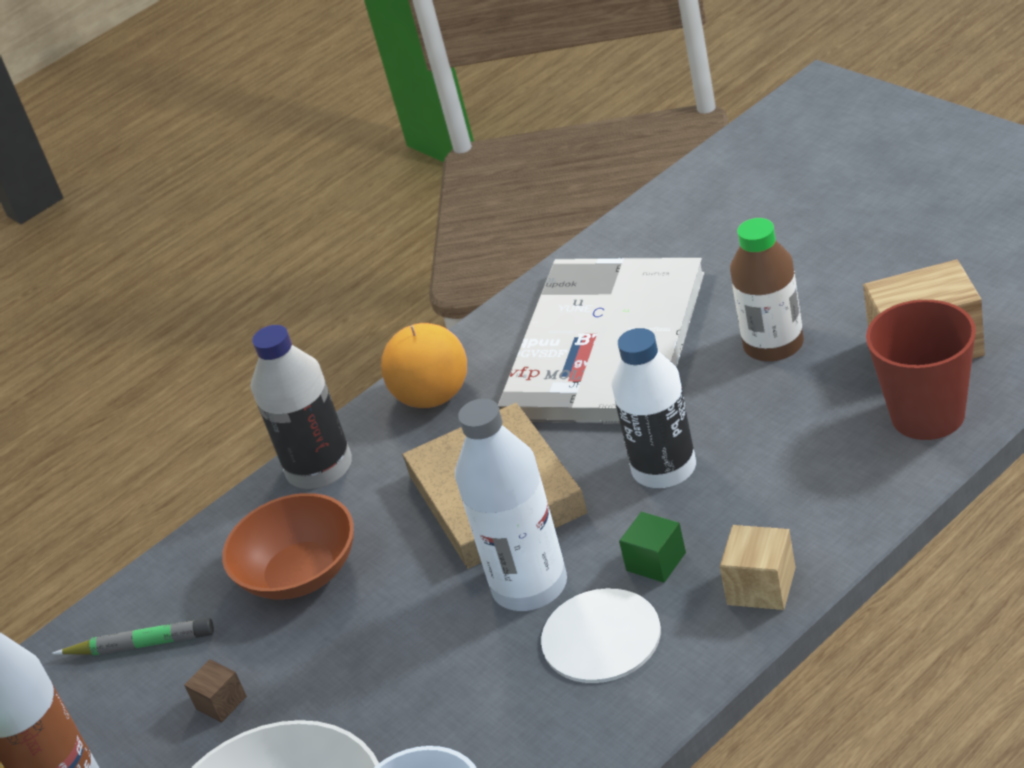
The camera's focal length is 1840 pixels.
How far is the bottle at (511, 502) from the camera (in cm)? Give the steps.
Actual size ≈ 5.9 cm
Edges: (467, 515), (543, 493)
Apparent size = √((543 - 467)² + (515 - 493)²) = 79 px
Distance from the camera = focal length · actual size / apparent size = 1840 · 5.9 / 79 = 137.4 cm
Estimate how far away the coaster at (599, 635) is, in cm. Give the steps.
Actual size ≈ 8.8 cm
Edges: (543, 650), (658, 621)
Apparent size = √((658 - 543)² + (650 - 621)²) = 119 px
Distance from the camera = focal length · actual size / apparent size = 1840 · 8.8 / 119 = 136.1 cm
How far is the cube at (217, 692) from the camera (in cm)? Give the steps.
Actual size ≈ 4.0 cm
Edges: (197, 672), (234, 709)
Apparent size = √((234 - 197)² + (709 - 672)²) = 52 px
Distance from the camera = focal length · actual size / apparent size = 1840 · 4.0 / 52 = 141.5 cm
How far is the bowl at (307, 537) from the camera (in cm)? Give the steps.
Actual size ≈ 10.8 cm
Edges: (230, 576), (350, 516)
Apparent size = √((350 - 230)² + (576 - 516)²) = 134 px
Distance from the camera = focal length · actual size / apparent size = 1840 · 10.8 / 134 = 148.3 cm
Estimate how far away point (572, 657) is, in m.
1.365
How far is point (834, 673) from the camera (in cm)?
249.7
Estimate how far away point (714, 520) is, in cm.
144.9
